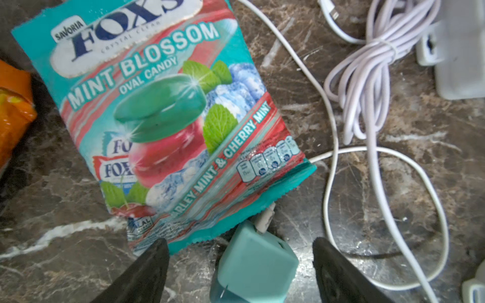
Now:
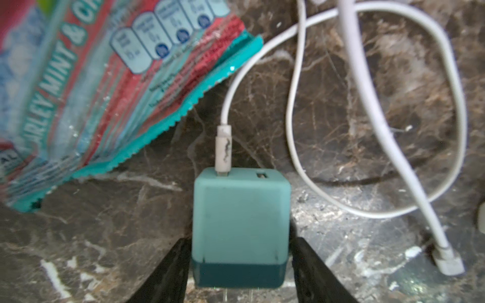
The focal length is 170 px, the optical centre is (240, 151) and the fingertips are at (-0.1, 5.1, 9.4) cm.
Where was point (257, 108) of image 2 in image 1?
[301, 195]
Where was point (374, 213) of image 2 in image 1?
[384, 283]
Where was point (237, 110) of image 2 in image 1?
[288, 195]
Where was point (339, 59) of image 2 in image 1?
[357, 169]
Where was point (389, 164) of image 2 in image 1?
[392, 243]
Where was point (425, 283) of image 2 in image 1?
out of view
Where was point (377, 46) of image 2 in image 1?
[380, 164]
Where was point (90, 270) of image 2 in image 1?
out of view
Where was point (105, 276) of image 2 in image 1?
out of view
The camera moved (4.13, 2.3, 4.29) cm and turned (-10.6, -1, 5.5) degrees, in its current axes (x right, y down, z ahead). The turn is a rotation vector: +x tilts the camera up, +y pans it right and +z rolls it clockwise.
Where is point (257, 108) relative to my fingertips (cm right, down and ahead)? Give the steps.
Same point in image 1: (301, 195)
Lens distortion: small, but non-square pixels can throw off triangulation
Depth by eye ≈ 8.6 cm
Right of the camera ≈ 0.9 cm
Down from the camera ≈ -2.0 cm
From the fingertips = (right, down, depth) − fingertips = (0.9, -2.0, 8.6) − (-0.1, 5.1, 9.4) = (1.0, -7.1, -0.8) cm
Would the fingertips close on that exact spot? no
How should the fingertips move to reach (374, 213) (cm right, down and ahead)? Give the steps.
Same point in image 1: (384, 283)
Lens distortion: small, but non-square pixels can throw off triangulation
Depth by eye ≈ 9.4 cm
Right of the camera ≈ 7.4 cm
Down from the camera ≈ 3.2 cm
From the fingertips = (right, down, depth) − fingertips = (7.4, 3.2, 9.4) − (-0.1, 5.1, 9.4) = (7.5, -1.9, 0.0) cm
Would the fingertips close on that exact spot? no
